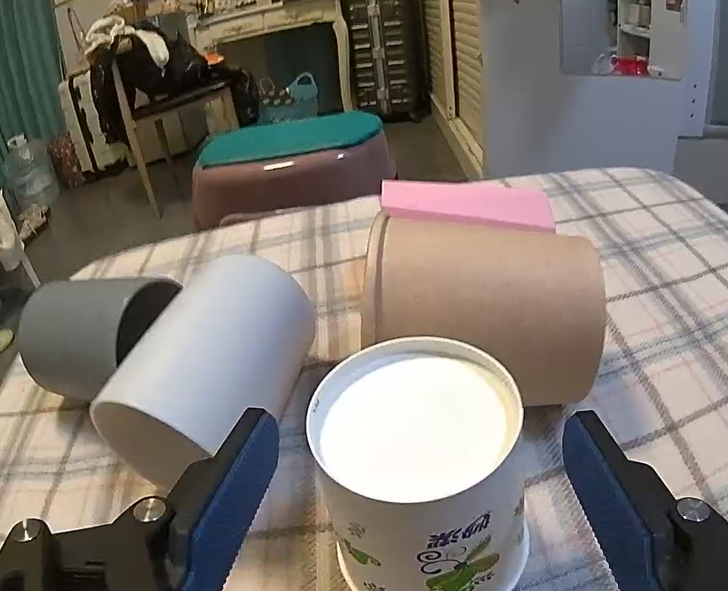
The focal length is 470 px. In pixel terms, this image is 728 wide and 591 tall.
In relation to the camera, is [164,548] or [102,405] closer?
[164,548]

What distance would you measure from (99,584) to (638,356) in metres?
0.239

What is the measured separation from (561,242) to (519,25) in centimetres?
104.7

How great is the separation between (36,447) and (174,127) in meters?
2.409

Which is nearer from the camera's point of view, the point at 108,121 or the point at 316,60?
the point at 108,121

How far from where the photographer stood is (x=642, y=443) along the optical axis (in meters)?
0.169

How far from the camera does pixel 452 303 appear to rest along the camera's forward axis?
15.9 cm

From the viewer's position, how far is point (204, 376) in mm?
161

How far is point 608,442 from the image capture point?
88 millimetres

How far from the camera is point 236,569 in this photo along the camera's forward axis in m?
0.158

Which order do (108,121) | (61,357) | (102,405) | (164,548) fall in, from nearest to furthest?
(164,548) → (102,405) → (61,357) → (108,121)

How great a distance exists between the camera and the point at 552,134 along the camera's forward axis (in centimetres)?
112.1

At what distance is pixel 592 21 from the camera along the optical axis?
240.0cm

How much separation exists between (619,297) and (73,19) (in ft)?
10.820

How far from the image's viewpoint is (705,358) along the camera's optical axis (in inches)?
7.67

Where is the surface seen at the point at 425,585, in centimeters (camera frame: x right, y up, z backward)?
(1.5, -8.1, -11.2)

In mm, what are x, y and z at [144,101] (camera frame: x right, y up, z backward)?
(-888, 754, -1592)

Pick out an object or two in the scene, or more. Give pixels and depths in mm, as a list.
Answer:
- brown tube (486, 311): 158 mm
- printed paper cup (430, 504): 92 mm
